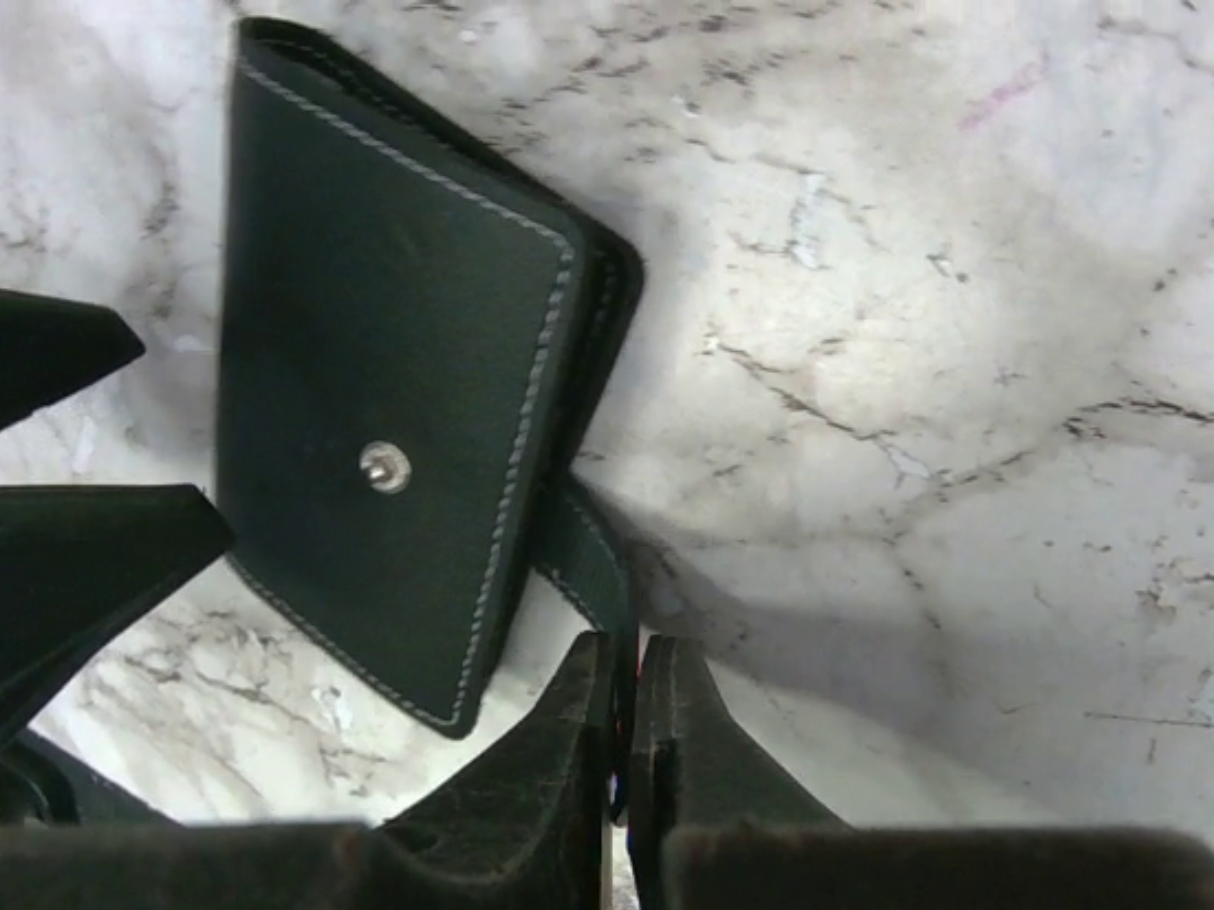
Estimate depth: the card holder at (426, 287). The card holder at (426, 287) sits about 140 millimetres away.
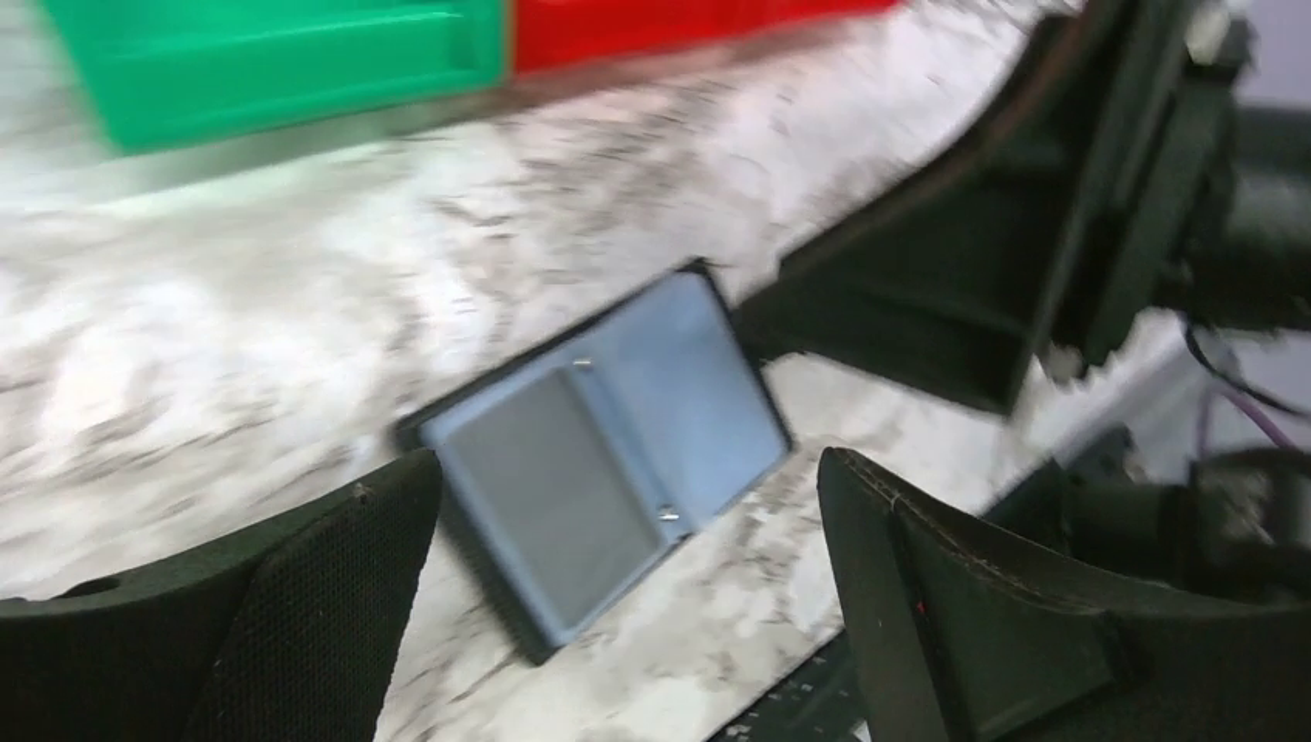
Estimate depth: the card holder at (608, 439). The card holder at (608, 439) sits about 267 millimetres away.
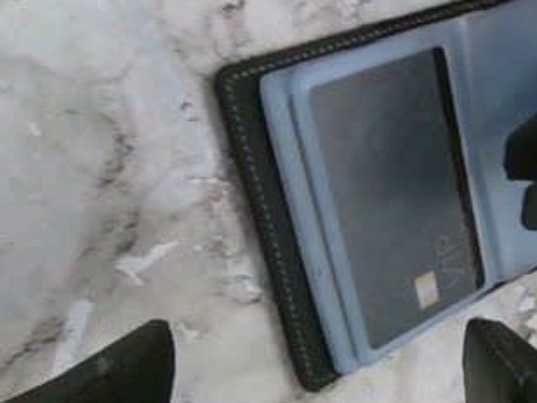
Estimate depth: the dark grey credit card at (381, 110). The dark grey credit card at (381, 110) sits about 229 millimetres away.
